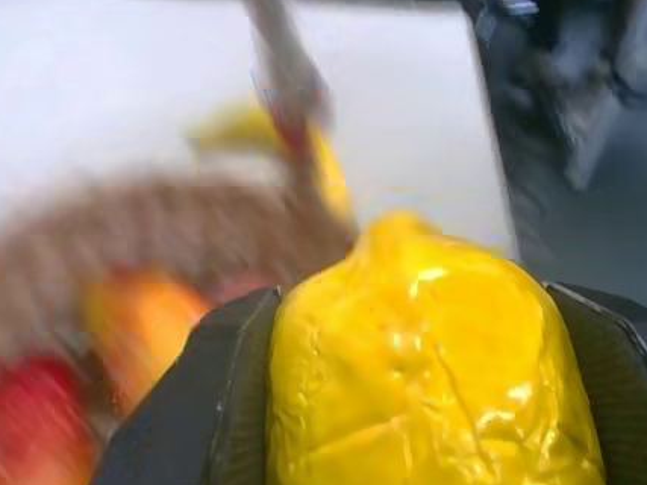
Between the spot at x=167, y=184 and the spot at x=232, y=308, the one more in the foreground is the spot at x=232, y=308.
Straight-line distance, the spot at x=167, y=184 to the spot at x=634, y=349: 245 mm.
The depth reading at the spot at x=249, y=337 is 77 mm.
